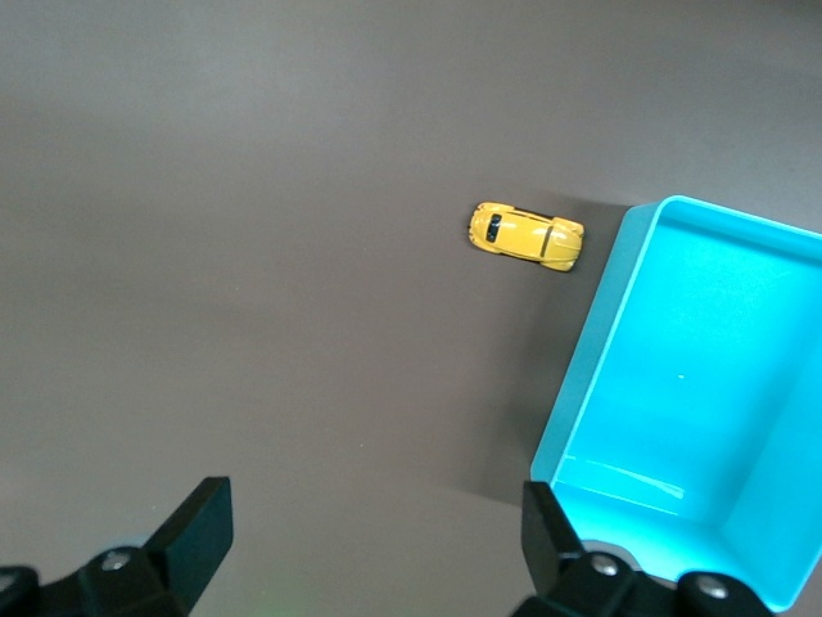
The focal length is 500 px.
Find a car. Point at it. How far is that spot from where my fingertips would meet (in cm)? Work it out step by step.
Where the fingertips would meet: at (381, 491), depth ≈ 16.4 cm
Car: at (527, 238), depth ≈ 45.6 cm
Forward = object depth - fingertip depth = 45.6 - 16.4 = 29.2 cm
Right of the fingertips ≈ 11.5 cm
Down from the fingertips ≈ -12.6 cm
Total distance = √(forward² + right² + down²) = √(29.2² + 11.5² + (-12.6)²) = 33.8 cm
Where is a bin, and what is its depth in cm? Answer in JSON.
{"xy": [581, 355], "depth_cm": 46.6}
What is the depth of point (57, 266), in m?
0.537
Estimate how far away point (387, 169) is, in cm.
48.5
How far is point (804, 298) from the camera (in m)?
0.477
